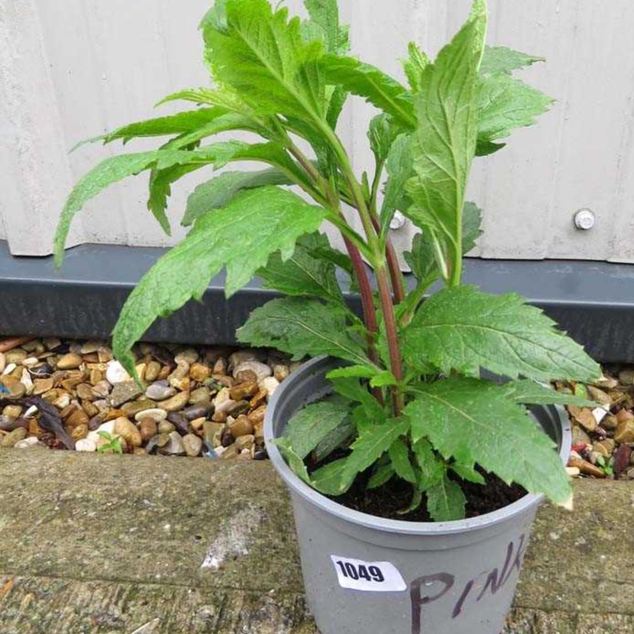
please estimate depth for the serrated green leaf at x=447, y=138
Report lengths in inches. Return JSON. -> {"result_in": 16.6}
